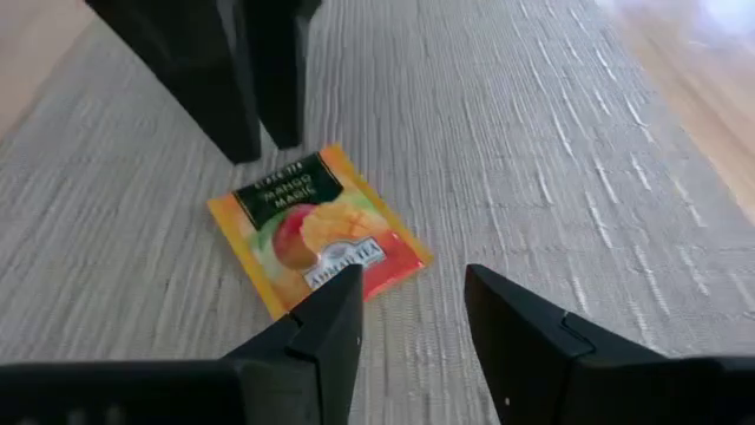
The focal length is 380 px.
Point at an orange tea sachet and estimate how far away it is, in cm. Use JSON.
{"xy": [308, 223], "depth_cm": 16.4}
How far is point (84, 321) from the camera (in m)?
0.14
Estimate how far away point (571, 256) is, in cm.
16.5
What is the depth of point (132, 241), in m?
0.16
